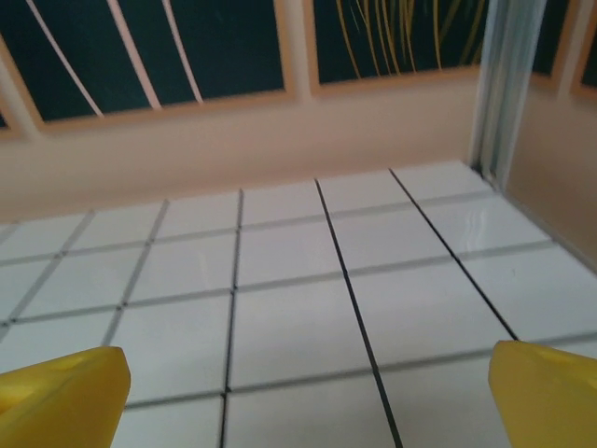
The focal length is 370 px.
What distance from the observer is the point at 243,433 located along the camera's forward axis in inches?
8.56

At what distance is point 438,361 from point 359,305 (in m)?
0.072

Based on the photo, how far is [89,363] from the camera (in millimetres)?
80

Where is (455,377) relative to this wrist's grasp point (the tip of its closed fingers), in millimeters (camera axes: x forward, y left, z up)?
(140, -98, -61)

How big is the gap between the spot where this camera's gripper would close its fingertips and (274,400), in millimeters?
160

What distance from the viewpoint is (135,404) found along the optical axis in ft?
0.791

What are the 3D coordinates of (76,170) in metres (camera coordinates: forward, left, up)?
(0.494, 0.300, 0.078)

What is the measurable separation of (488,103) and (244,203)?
342mm

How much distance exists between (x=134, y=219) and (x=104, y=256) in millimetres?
73

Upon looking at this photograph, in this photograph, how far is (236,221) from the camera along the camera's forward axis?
42.4 cm

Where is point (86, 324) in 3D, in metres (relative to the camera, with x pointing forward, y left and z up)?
(0.309, 0.179, -0.082)

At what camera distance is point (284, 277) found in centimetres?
33.2

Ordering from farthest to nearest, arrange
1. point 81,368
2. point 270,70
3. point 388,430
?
point 270,70, point 388,430, point 81,368

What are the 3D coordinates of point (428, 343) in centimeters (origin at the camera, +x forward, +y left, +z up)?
(25.6, -9.1, -8.1)

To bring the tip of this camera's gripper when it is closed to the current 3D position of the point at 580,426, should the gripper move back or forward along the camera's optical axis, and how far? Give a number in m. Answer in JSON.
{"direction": "back", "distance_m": 0.029}

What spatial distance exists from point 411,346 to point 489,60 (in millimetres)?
385

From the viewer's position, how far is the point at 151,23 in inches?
16.27

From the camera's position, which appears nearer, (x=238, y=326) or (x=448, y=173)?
(x=238, y=326)

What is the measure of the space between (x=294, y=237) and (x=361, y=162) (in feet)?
0.631

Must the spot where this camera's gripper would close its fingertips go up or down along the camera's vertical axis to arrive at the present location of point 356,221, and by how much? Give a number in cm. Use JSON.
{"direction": "up", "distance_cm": 4.1}

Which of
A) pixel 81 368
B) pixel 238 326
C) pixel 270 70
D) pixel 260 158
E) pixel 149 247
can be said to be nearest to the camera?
pixel 81 368

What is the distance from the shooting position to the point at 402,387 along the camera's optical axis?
0.758 ft

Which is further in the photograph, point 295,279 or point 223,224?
point 223,224

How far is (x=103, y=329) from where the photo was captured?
11.88 inches

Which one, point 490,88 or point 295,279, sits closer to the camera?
point 295,279

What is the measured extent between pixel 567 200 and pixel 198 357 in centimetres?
38.7

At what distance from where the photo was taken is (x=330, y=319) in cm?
28.5
